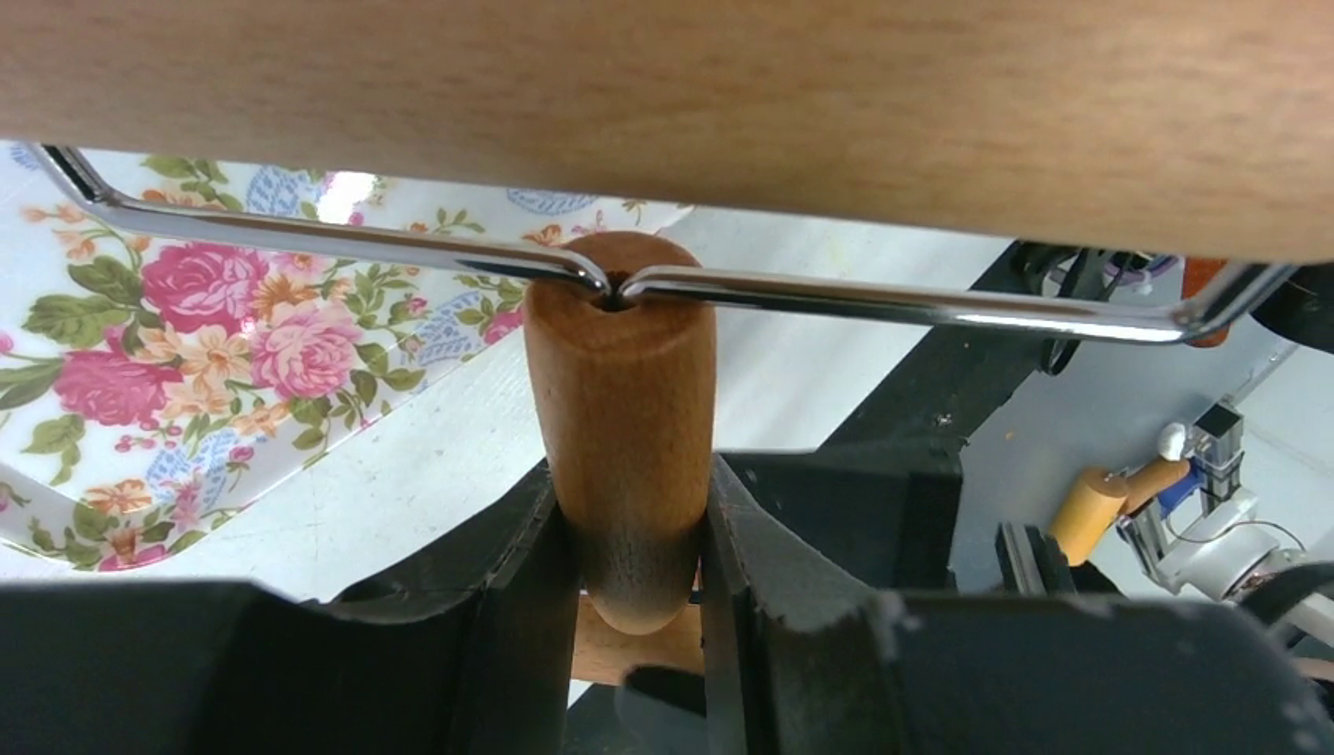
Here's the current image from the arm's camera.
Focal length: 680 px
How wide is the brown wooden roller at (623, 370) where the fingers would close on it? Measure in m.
about 0.025 metres
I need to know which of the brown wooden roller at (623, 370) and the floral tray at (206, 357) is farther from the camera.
the floral tray
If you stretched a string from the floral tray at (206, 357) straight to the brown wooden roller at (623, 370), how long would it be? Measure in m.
about 0.169 metres
